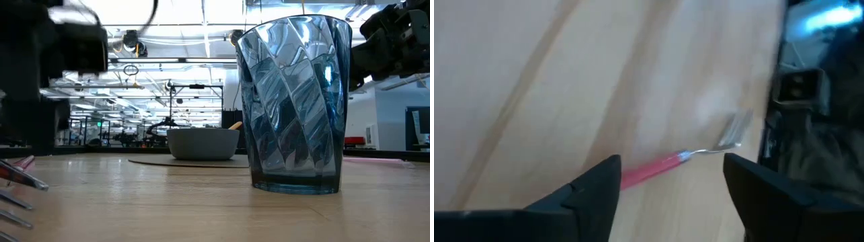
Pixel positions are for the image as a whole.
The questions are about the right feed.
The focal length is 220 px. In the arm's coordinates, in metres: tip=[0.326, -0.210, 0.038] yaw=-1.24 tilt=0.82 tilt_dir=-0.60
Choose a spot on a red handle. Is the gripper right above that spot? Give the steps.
Red handle: at (649, 169)
Spot straight below the gripper: (621, 159)
Gap right in the image: about 0.019 m
Gap up in the image: about -0.009 m
Image right, in the arm's axes = (cos(yaw), sin(yaw)) = (cos(-1.24), sin(-1.24)) = (0.325, -0.946)
Image up, in the arm's axes = (-sin(yaw), cos(yaw)) = (0.946, 0.325)
Move = gap right * image right + gap up * image up = 0.019 * (0.325, -0.946) + (-0.009) * (0.946, 0.325) = (-0.002, -0.021) m
New position = tip + move = (0.326, -0.210) + (-0.002, -0.021) = (0.324, -0.231) m
Length of the move = sqrt((-0.002)^2 + (-0.021)^2) = 0.021 m
Lined up (within 0.02 m)? 0.021 >= 0.02, so no
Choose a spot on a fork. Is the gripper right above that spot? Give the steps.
Fork: at (702, 152)
Spot straight below the gripper: (621, 159)
Gap right in the image: about 0.086 m
Gap up in the image: about 0.002 m
Image right, in the arm's axes = (cos(yaw), sin(yaw)) = (cos(-1.24), sin(-1.24)) = (0.325, -0.946)
Image up, in the arm's axes = (-sin(yaw), cos(yaw)) = (0.946, 0.325)
Move = gap right * image right + gap up * image up = 0.086 * (0.325, -0.946) + 0.002 * (0.946, 0.325) = (0.030, -0.081) m
New position = tip + move = (0.326, -0.210) + (0.030, -0.081) = (0.356, -0.291) m
Length of the move = sqrt(0.030^2 + (-0.081)^2) = 0.086 m
Lined up (within 0.02 m)? 0.086 >= 0.02, so no
